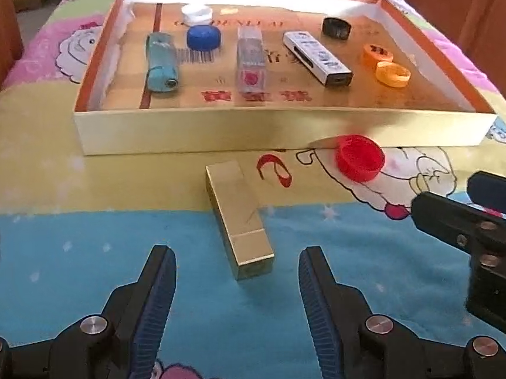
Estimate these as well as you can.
For a two-finger grasp, how wide is the shiny gold rectangular metal lighter near (x=251, y=253)? The width of the shiny gold rectangular metal lighter near (x=251, y=253) is 2.0 centimetres.
Give me the depth of the blue plastic bottle cap. The distance from the camera to the blue plastic bottle cap is 29.3 centimetres.
If I'm looking through this camera, how far away is the teal tube-shaped lighter near (x=159, y=44)? The teal tube-shaped lighter near (x=159, y=44) appears at a camera distance of 27.4 centimetres.
